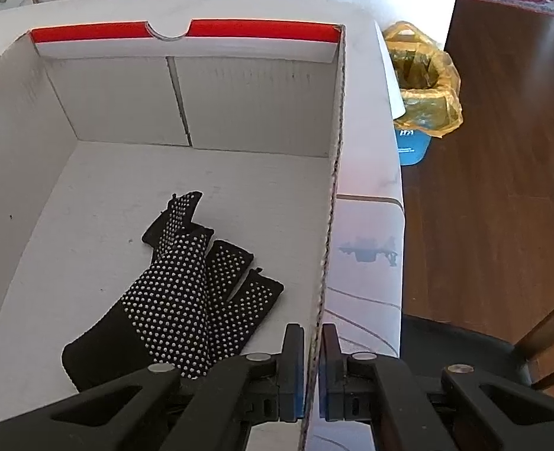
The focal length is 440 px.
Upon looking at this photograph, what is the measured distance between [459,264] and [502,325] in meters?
0.195

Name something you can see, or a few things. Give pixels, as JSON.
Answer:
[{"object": "open cardboard box", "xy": [334, 143]}]

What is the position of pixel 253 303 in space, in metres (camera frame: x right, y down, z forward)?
(-0.013, 0.041, 0.231)

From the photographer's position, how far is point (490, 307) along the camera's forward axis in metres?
0.982

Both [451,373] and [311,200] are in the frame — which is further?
[311,200]

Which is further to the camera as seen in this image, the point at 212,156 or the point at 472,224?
the point at 472,224

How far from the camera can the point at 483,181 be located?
47.65 inches

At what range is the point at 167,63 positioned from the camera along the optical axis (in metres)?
0.249

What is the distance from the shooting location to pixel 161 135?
300 mm

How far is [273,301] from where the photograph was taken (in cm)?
23.4

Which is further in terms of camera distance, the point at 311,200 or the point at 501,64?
the point at 501,64

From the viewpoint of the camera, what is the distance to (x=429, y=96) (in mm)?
1019

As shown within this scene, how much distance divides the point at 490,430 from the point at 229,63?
0.233 meters

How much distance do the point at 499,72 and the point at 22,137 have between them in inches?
68.68

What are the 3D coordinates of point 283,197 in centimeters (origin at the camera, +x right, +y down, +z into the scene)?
(0.4, -1.7, 27.7)

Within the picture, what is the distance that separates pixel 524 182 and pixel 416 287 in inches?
21.01

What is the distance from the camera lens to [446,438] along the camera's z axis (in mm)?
59

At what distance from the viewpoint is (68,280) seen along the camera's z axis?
0.246 metres
